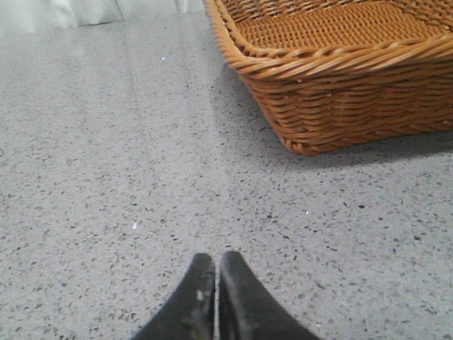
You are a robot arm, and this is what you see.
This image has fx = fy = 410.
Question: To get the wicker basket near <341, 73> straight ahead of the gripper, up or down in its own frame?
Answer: Up

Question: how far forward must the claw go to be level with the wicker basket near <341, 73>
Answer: Roughly 9.5 centimetres

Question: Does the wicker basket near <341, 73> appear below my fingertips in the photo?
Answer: No

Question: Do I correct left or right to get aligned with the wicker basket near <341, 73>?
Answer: Right

